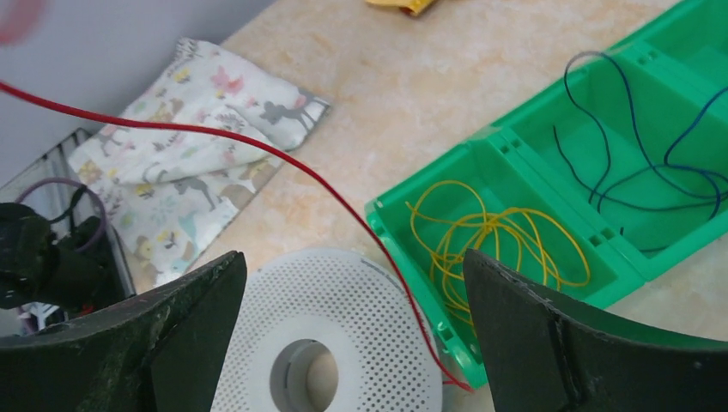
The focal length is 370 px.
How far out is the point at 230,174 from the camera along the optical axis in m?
0.46

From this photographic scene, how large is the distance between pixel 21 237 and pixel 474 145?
16.86 inches

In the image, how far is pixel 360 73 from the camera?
1.546 feet

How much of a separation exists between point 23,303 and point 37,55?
0.38m

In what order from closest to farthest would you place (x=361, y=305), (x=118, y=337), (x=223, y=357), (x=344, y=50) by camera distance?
(x=118, y=337) → (x=223, y=357) → (x=361, y=305) → (x=344, y=50)

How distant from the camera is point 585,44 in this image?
0.39 m

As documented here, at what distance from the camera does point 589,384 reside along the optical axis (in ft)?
0.22

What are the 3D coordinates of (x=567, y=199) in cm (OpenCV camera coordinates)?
(13.7, -0.6, 25.0)

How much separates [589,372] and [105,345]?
89 millimetres

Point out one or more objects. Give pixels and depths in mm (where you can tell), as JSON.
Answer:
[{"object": "red cable", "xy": [283, 154]}, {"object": "spool", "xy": [344, 309], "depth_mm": 277}]

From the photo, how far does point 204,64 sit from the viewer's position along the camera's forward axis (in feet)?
1.88

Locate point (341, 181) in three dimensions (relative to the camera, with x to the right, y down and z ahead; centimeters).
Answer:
(-2.5, -3.0, 41.0)

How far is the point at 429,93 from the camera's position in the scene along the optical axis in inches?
16.71

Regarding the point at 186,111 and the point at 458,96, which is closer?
the point at 458,96

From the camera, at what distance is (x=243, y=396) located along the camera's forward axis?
0.895 feet

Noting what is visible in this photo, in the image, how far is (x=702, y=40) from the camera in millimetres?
340

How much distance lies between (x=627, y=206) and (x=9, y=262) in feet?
1.79

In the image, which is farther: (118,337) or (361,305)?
(361,305)
